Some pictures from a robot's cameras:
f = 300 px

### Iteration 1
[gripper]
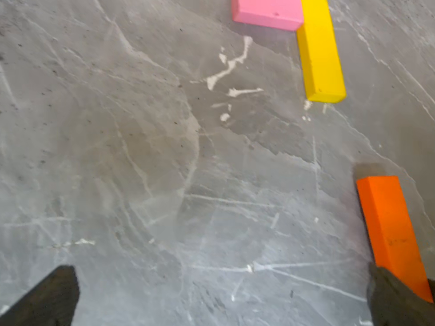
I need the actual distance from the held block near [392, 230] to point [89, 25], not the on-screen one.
approx. 251 millimeters

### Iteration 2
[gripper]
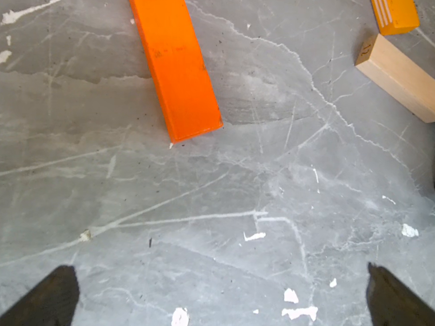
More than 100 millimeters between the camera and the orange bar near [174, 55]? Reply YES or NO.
YES
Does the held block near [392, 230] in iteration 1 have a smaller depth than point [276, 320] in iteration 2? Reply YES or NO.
NO
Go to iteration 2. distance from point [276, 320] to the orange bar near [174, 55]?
approx. 151 millimeters
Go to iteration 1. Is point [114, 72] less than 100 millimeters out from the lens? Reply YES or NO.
NO
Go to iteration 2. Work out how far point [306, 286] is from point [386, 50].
approx. 162 millimeters
